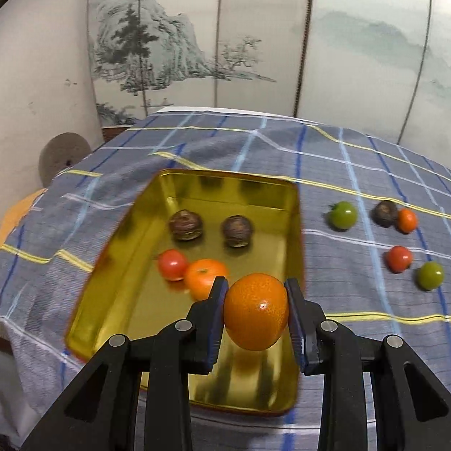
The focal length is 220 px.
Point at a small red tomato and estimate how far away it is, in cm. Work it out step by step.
Pixel: (172, 263)
Opposite edges: (165, 250), (180, 279)
Apparent size = √((180 - 165)² + (279 - 250)²) = 33 px
Physical size ≈ 3.0 cm
Depth = focal length · physical size / apparent size = 220 · 3.0 / 33 = 20.0 cm
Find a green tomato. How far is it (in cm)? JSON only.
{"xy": [343, 216], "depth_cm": 25.9}
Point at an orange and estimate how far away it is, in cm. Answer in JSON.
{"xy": [257, 301], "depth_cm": 9.0}
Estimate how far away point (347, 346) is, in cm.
6.2
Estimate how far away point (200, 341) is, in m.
0.069
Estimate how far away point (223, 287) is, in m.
0.103
